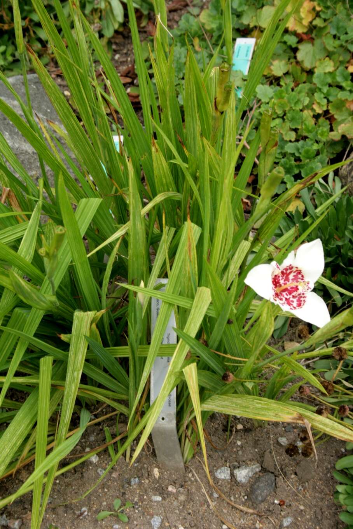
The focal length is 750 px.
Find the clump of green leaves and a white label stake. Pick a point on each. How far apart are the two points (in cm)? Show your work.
Clump of green leaves: pixel (116, 511), depth ≈ 120.8 cm
White label stake: pixel (169, 407), depth ≈ 115.1 cm
Difference across the image ≈ 19.6 cm
Depth difference = 120.8 − 115.1 = 5.7 cm
Straight-line distance = √(difference across the image² + depth difference²) = √(19.6² + 5.7²) = 20.4 cm
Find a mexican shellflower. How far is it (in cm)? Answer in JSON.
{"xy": [294, 283], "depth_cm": 101.5}
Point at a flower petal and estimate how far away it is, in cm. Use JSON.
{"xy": [310, 260], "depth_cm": 102.1}
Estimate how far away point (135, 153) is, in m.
1.245
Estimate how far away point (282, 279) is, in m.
1.032
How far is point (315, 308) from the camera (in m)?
0.981
